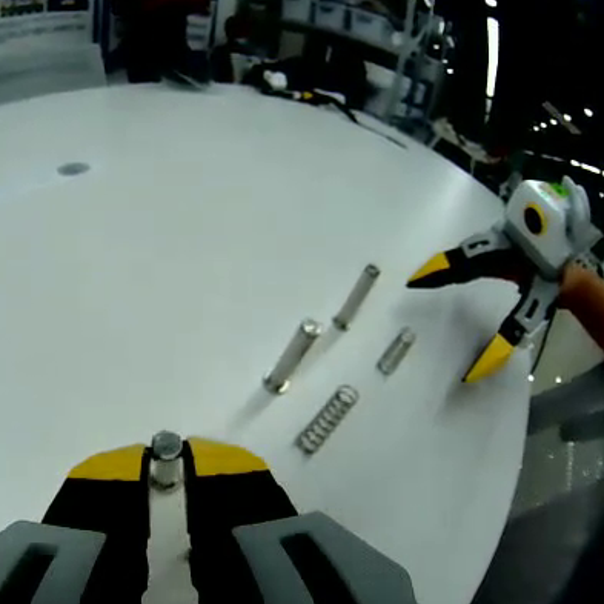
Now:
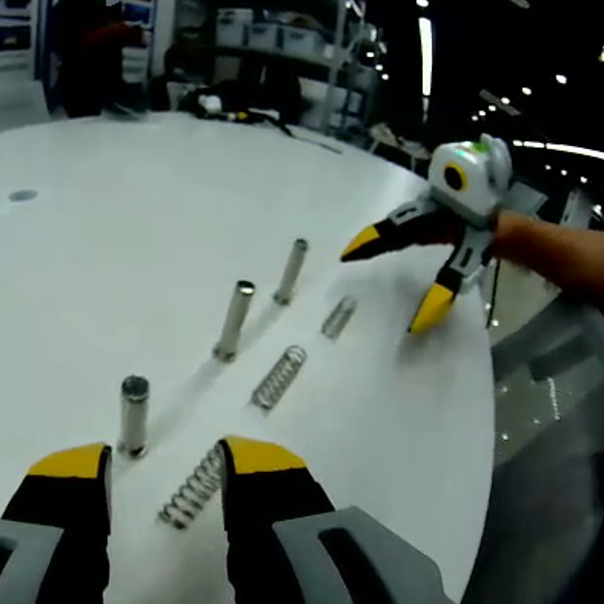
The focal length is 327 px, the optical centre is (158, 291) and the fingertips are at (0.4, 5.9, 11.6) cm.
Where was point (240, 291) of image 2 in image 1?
[304, 329]
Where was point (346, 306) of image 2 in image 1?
[405, 339]
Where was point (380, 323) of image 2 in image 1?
[434, 360]
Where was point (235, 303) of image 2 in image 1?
[297, 341]
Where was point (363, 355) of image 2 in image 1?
[414, 397]
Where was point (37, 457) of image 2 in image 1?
[78, 459]
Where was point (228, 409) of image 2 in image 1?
[271, 448]
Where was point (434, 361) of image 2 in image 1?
[478, 413]
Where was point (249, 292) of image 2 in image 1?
[314, 332]
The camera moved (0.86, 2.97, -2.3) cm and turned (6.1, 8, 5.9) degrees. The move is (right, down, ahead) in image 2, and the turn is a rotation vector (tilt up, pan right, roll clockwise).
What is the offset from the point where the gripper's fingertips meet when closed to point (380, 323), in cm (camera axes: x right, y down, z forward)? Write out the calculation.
In image 1: (434, 360)
Lens distortion: too large to triangulate
Estimated depth ≈ 25.1 cm
Right of the camera ≈ 20.5 cm
Down from the camera ≈ 2.9 cm
From the fingertips = (right, down, depth) - fingertips = (20.5, 2.9, 25.1) - (0.4, 5.9, 11.6) = (20.1, -3.0, 13.5) cm
Between the fingers? no
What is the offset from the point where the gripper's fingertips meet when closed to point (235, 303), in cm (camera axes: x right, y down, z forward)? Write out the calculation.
In image 1: (297, 341)
Lens distortion: small
Corrected for the turn = (297, 341) rotated by (-6.1, -8, -5.9) degrees = (254, 362)
Disparity in y = 362 - 303 = 59 px
Pixels from centre = 362 - 291 = 71 px
Depth = (focal length · move down - pixels from centre · move ahead) / disparity = (327 · 2.97 - 71 · (-2.3)) / 59 = (971.19 - (-163.3)) / 59 = 1134.49 / 59 = 19.2 cm
Right of the camera = (x - centre x) · depth / focal length = (235 - 158) · 19.2 / 327 = 4.5 cm
Down from the camera = (y - centre y) · depth / focal length = (303 - 291) · 19.2 / 327 = 0.7 cm
From the fingertips = (right, down, depth) - fingertips = (4.5, 0.7, 19.2) - (0.4, 5.9, 11.6) = (4.1, -5.2, 7.6) cm
Between the fingers? no
